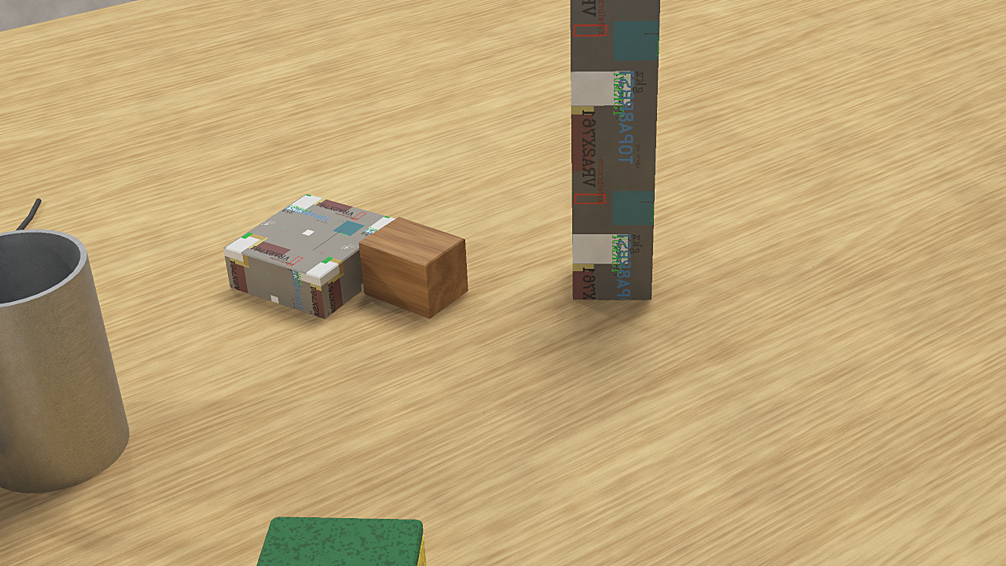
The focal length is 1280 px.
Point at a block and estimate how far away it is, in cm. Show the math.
Location: (414, 266)
Edge pixels: (359, 249), (467, 285)
Apparent span = sqrt((467 - 359)**2 + (285 - 249)**2) = 114 px
Physical span ~ 6.8 cm
Depth = focal length * physical span / apparent span = 1280 * 6.8 / 114 = 76.4 cm
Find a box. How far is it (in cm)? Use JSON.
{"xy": [304, 255], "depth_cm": 76.9}
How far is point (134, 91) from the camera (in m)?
1.071
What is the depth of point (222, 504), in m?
0.626
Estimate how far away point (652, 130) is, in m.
0.710
